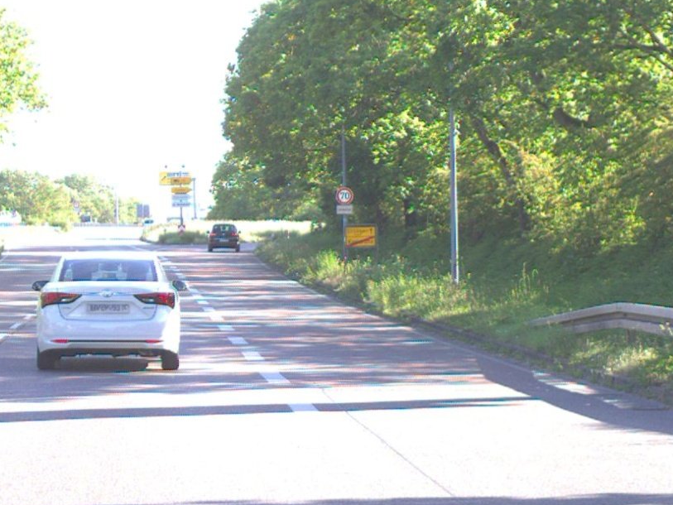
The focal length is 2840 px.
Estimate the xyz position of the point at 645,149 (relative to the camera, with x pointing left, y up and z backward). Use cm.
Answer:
(-569, 189, -5292)

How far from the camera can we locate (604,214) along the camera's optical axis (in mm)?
59680

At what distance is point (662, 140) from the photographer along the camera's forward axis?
52897 millimetres

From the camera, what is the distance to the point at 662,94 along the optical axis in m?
51.6

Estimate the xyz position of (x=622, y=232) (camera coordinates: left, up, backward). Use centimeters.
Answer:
(-589, 41, -5920)

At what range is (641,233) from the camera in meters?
56.8

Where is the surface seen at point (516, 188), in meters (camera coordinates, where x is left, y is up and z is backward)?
(-4.79, 1.71, -76.15)

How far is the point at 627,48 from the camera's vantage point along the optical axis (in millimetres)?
49633

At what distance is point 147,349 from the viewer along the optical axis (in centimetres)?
3373

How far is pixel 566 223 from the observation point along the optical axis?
6544cm

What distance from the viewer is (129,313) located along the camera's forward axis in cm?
3371

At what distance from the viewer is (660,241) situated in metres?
55.0
